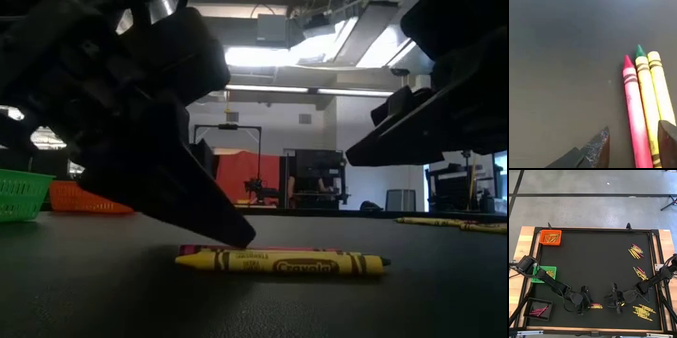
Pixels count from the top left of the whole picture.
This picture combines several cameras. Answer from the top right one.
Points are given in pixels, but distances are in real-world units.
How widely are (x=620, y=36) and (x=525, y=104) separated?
8.7 centimetres

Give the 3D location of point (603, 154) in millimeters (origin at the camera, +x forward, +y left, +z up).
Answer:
(83, -4, -29)

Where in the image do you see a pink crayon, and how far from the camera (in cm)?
[636,128], 11.1 cm

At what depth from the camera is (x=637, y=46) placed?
0.157 metres

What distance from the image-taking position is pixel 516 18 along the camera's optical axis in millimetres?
163

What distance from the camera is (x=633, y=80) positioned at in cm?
12.8

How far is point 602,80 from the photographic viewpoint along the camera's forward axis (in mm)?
136

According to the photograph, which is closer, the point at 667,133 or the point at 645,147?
the point at 667,133

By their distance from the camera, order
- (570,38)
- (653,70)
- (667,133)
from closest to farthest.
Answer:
1. (667,133)
2. (653,70)
3. (570,38)

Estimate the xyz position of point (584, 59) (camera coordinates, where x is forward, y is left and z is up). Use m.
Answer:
(0.145, 0.005, 0.016)

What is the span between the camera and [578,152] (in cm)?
7.6

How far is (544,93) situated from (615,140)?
5.0 cm

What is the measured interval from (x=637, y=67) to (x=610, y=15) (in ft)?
0.200

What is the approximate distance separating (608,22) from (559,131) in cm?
9.9

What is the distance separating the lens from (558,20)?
0.545 ft

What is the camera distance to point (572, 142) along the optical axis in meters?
0.111

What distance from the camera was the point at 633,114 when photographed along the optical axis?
11.6 cm

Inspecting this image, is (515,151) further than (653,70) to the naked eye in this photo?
No
